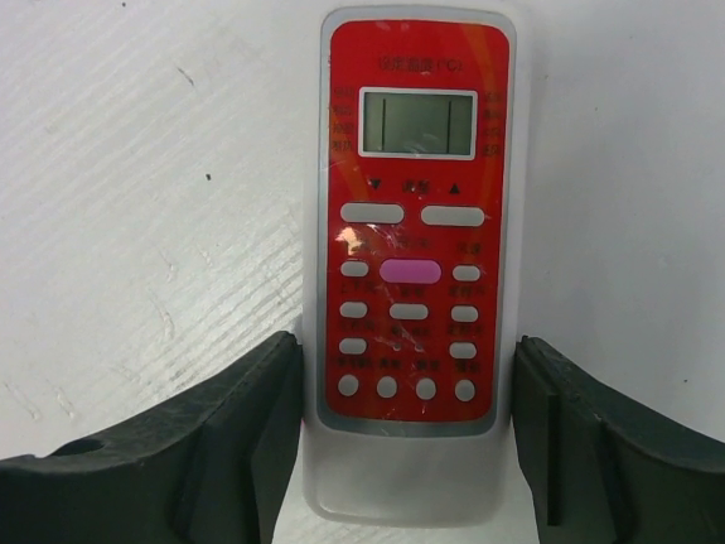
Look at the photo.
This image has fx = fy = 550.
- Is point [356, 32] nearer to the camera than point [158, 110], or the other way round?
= point [356, 32]
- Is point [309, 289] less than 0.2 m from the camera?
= Yes.
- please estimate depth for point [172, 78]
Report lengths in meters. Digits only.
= 0.152
